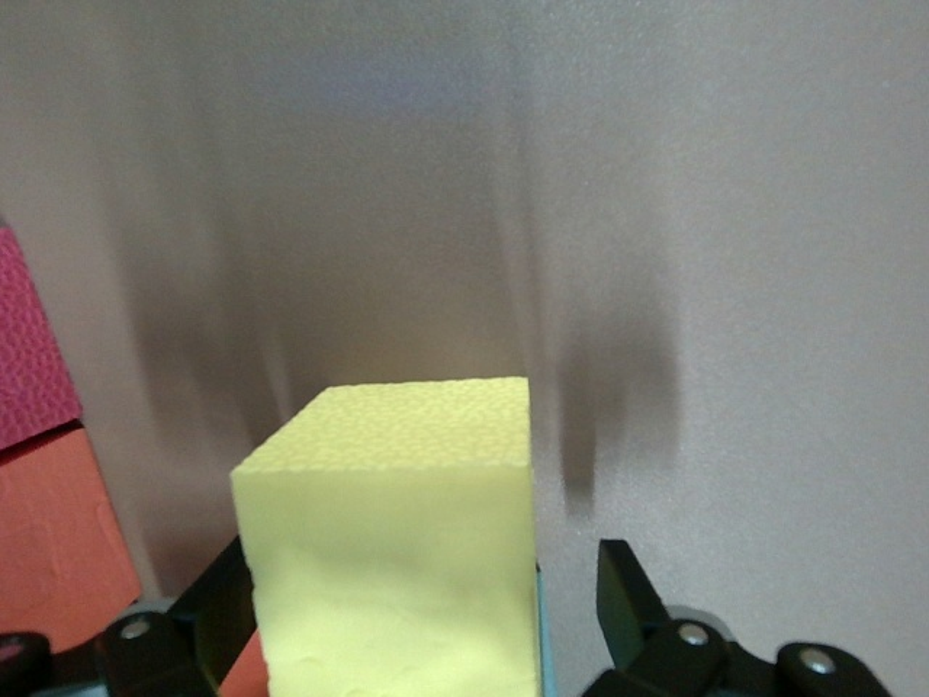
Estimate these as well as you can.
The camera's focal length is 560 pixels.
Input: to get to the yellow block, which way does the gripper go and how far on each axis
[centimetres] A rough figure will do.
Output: Left: 0 cm, up: 3 cm, back: 5 cm
